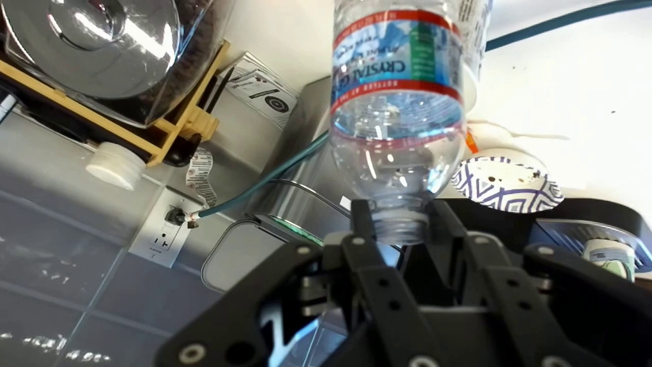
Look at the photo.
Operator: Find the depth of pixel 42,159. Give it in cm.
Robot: 50.6cm
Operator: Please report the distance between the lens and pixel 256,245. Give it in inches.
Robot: 21.0in
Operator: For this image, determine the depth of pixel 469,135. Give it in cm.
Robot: 49.4cm
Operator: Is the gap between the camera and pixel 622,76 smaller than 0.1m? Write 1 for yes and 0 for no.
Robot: 0
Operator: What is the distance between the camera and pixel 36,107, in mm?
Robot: 436mm
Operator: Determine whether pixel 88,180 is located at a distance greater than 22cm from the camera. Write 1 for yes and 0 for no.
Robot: 1
